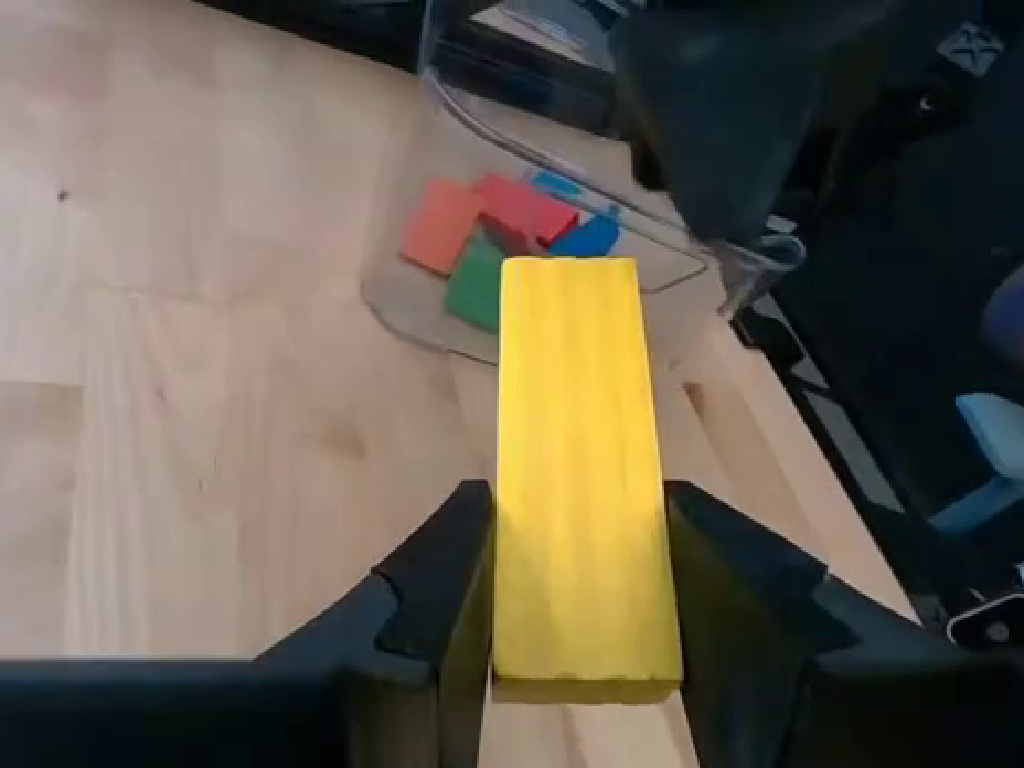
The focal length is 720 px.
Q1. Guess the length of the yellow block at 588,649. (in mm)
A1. It measures roughly 68mm.

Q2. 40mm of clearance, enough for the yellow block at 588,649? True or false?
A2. true

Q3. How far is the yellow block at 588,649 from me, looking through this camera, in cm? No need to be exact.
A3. I'd say 9cm.

